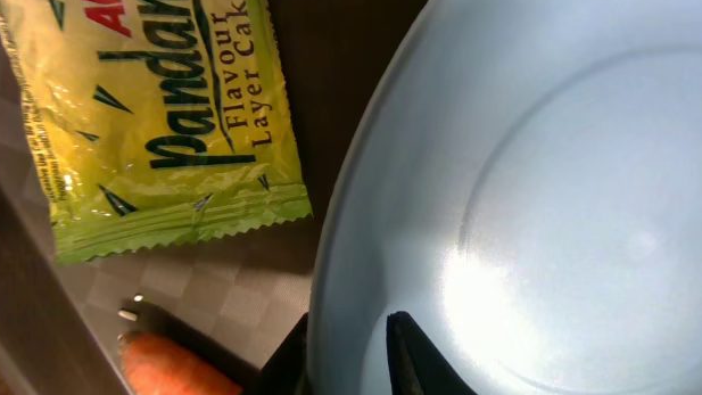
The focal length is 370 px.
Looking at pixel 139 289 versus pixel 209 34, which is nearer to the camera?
pixel 209 34

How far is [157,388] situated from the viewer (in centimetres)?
10.5

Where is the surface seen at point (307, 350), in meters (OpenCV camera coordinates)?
(-0.009, 0.031, 0.075)

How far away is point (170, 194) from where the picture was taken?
8.7cm

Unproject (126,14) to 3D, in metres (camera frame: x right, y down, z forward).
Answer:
(-0.047, -0.039, 0.078)

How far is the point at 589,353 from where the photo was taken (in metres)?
0.125

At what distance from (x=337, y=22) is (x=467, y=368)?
0.371 feet

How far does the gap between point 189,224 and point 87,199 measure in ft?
0.070

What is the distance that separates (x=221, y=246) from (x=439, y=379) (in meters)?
0.074

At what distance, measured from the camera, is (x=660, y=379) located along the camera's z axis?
12.8 centimetres

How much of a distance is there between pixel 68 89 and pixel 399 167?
0.075 m

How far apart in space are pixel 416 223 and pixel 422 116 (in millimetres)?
29

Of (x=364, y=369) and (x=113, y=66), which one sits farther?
(x=364, y=369)

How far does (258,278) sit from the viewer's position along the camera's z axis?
113mm

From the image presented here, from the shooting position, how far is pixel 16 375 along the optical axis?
0.381ft

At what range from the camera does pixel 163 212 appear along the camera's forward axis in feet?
0.284

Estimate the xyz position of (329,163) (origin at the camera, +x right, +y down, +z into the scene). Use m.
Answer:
(-0.006, -0.010, 0.105)

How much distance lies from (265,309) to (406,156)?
64mm

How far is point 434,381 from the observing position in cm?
6.0

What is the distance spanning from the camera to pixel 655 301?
0.396 ft
